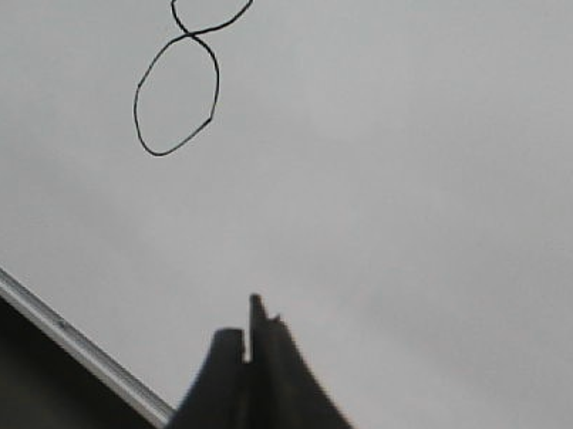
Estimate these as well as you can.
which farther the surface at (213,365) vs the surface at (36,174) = surface at (36,174)
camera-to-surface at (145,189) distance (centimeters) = 46.3
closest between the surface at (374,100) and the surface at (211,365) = surface at (211,365)
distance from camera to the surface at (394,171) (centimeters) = 37.8
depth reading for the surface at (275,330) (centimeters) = 11.1
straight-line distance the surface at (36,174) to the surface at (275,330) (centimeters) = 43.6
